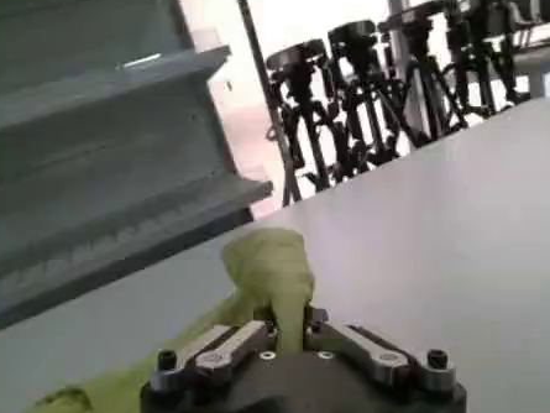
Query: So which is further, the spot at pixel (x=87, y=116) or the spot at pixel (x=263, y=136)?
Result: the spot at pixel (x=263, y=136)
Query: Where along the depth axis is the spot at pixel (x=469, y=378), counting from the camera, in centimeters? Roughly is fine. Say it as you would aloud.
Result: twenty-three centimetres
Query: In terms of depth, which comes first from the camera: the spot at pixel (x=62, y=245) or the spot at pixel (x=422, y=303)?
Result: the spot at pixel (x=422, y=303)
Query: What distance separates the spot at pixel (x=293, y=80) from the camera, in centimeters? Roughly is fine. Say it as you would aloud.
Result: one hundred twenty-six centimetres
